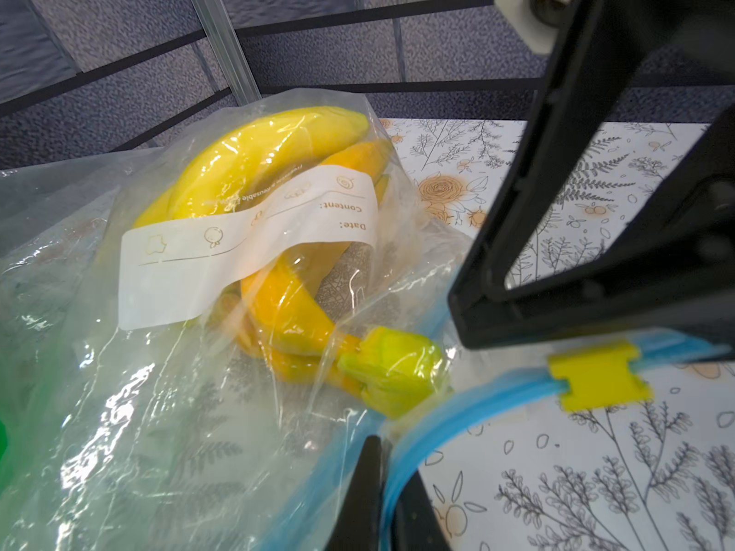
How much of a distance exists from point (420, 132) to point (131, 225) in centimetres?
29.8

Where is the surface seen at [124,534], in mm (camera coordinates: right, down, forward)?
(-95, 96, 127)

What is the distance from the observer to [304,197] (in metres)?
0.159

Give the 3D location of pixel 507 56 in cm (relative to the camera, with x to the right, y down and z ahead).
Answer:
(17.1, -25.0, 36.9)

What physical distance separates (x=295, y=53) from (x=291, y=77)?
41 millimetres

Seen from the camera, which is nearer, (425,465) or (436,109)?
(425,465)

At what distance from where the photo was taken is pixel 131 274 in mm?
148

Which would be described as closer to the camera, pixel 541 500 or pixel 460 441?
pixel 541 500

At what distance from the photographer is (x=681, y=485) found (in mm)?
117

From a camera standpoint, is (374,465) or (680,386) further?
(680,386)

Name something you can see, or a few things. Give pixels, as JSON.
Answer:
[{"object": "blue zip strip", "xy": [459, 415]}, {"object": "clear plastic zip-top bag", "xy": [125, 382]}, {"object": "yellow slider", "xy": [600, 376]}]

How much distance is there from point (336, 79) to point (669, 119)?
0.442 metres

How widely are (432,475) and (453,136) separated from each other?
1.026 feet

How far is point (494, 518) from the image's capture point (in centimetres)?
12.4

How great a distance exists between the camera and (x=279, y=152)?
0.624 ft

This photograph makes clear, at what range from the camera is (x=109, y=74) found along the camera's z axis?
44.2 cm

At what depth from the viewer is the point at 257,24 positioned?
1.664 ft

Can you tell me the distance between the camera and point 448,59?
403 millimetres
